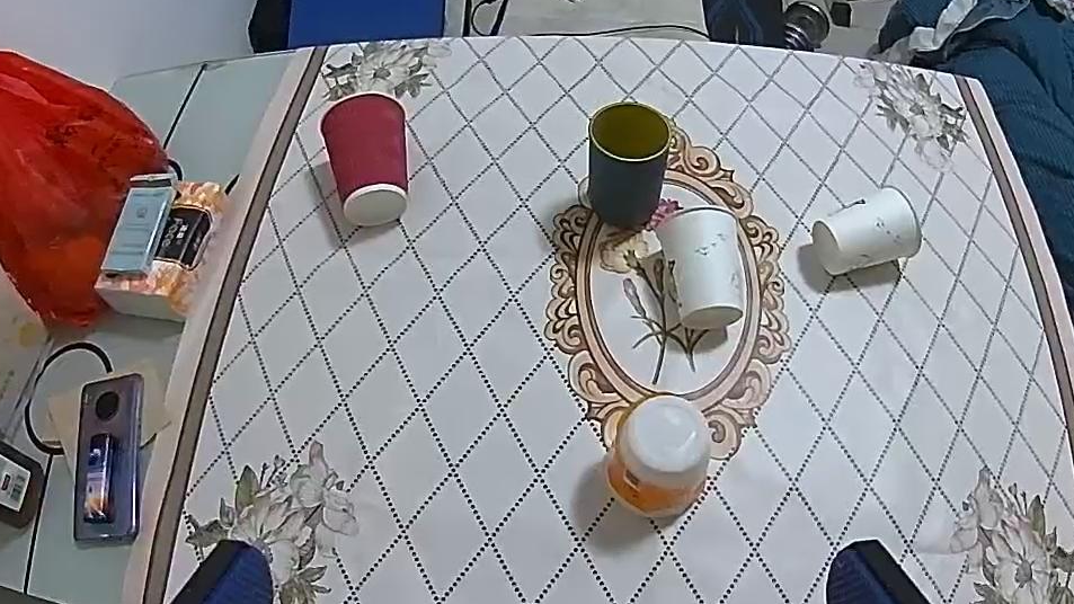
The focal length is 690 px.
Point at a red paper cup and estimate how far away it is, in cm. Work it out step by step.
Pixel: (367, 157)
Opposite edges: (330, 169), (407, 151)
Size in pixels = sqrt((407 - 330)^2 + (169 - 151)^2) = 79 px
Real size: about 7.7 cm
Distance from the camera = focal length * real size / size in pixels = 690 * 7.7 / 79 = 67.3 cm
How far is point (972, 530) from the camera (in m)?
0.508
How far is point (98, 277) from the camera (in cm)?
58.9
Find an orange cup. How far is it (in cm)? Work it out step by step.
Pixel: (657, 455)
Opposite edges: (614, 438), (706, 475)
Size in pixels = sqrt((706 - 614)^2 + (475 - 438)^2) = 99 px
Real size: about 7.0 cm
Distance from the camera = focal length * real size / size in pixels = 690 * 7.0 / 99 = 48.8 cm
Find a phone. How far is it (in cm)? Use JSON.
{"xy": [107, 459], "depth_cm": 54.1}
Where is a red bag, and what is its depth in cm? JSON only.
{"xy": [17, 154], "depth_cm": 51.8}
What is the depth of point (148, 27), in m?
0.877
